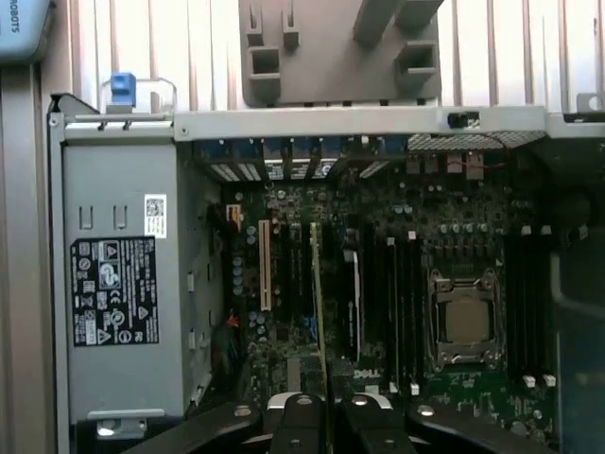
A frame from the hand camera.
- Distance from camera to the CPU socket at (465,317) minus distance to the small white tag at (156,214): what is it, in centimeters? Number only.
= 14.7
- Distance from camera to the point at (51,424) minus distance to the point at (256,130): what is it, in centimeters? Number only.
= 15.2
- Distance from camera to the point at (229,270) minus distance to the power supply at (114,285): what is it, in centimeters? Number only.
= 14.2
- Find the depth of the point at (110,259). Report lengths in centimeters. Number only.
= 22.0
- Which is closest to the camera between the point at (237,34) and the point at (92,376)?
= point at (92,376)
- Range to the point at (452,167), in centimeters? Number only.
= 34.8
